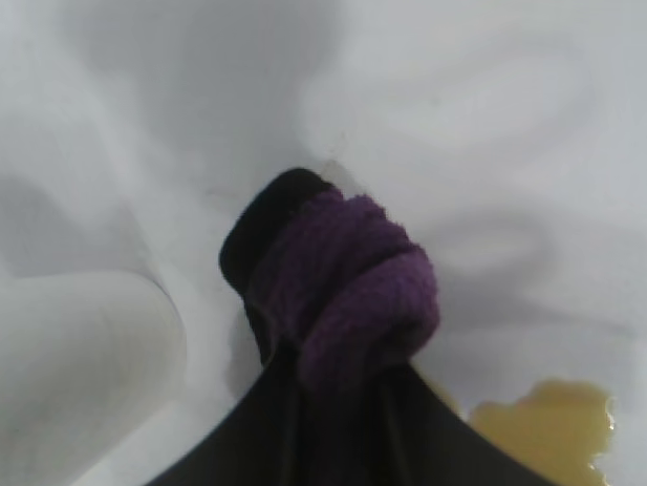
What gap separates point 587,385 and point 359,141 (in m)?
0.09

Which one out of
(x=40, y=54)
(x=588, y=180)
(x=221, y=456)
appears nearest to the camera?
(x=221, y=456)

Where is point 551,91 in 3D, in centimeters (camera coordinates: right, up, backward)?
(5.8, 3.9, -13.7)

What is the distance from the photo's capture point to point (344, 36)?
0.16 metres

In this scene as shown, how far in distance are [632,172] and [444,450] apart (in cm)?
9.4

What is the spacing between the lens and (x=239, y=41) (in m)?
0.17

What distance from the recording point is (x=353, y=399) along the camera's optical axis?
0.10m

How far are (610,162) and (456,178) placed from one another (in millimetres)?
37

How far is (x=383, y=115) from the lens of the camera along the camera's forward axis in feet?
0.50

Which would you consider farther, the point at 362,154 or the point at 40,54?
the point at 40,54

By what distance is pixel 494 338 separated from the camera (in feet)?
0.47

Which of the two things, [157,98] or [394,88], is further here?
[157,98]

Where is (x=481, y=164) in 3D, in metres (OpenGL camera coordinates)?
(0.042, 0.021, -0.143)

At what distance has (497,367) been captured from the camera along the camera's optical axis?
145mm

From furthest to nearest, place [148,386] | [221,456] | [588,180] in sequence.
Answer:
1. [148,386]
2. [588,180]
3. [221,456]

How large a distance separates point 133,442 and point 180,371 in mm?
34

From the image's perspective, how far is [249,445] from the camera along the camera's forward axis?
0.08m

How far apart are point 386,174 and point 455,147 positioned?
0.02 m

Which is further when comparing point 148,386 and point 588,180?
point 148,386

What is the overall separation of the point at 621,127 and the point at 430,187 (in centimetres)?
4.8

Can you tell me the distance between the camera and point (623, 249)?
0.434 feet

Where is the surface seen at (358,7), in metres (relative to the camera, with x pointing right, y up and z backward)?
(0.010, 0.068, -0.154)

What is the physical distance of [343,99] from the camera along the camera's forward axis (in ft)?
0.51
